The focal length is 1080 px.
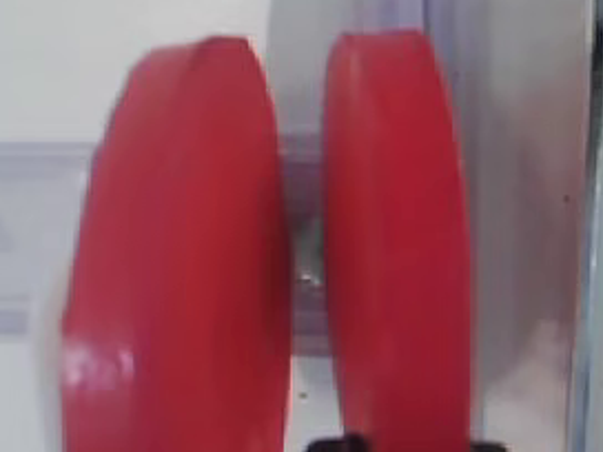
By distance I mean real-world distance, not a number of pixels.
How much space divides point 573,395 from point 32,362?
96 mm

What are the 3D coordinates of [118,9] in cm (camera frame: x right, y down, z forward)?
(-2.8, -3.4, 17.3)

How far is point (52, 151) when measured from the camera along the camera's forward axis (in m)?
0.184

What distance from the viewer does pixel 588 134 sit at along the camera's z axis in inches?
6.65

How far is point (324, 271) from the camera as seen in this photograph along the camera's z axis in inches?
6.81

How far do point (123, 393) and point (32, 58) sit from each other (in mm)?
93

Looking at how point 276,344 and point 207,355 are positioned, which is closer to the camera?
point 207,355

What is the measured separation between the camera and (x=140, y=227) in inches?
4.14

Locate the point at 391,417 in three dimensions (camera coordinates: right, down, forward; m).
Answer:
(0.008, 0.017, 0.096)

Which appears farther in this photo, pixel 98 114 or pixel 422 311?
pixel 98 114

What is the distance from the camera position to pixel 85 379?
100 millimetres

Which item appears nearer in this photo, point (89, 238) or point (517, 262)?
point (89, 238)

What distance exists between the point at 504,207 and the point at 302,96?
0.123ft

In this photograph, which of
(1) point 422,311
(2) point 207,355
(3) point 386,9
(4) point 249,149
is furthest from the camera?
(3) point 386,9

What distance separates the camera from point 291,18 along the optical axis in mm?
170

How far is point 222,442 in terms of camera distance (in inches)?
5.06

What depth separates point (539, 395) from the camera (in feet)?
0.615

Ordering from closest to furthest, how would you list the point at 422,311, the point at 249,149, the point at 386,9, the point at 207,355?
1. the point at 422,311
2. the point at 207,355
3. the point at 249,149
4. the point at 386,9

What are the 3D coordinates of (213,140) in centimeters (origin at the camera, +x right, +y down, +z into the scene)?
(-1.0, -1.0, 12.4)

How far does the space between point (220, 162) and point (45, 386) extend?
0.300 ft

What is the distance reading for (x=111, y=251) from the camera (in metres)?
0.103

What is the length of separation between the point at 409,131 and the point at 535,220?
0.078 m
